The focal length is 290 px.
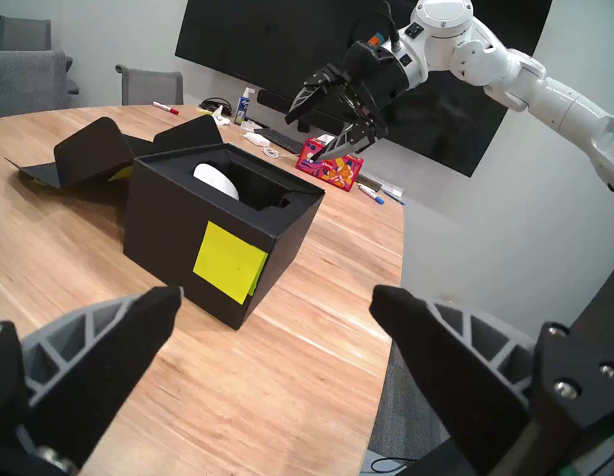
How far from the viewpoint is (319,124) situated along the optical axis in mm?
1404

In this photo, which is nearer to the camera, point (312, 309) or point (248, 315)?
point (248, 315)

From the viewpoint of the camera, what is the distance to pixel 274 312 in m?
0.437

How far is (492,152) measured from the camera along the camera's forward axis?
132.5 centimetres

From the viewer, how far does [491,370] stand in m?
0.063

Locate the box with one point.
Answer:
[184, 234]

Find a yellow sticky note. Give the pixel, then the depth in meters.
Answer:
(228, 268), 0.353 meters

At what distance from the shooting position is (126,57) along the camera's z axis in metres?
1.595

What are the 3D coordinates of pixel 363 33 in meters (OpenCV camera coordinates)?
(0.264, -0.902, 1.184)

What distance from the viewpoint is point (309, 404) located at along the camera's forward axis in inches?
13.25

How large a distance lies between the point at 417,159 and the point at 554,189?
696mm

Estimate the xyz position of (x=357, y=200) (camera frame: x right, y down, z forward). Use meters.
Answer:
(0.186, -0.134, 1.062)

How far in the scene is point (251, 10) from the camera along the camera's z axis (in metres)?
1.244

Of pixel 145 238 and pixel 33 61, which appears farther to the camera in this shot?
pixel 33 61

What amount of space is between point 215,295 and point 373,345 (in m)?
0.255

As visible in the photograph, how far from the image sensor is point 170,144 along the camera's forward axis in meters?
0.545

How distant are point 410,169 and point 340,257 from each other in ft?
3.257

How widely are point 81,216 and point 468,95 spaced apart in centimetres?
140.6

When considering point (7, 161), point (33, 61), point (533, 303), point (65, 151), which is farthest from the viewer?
point (533, 303)
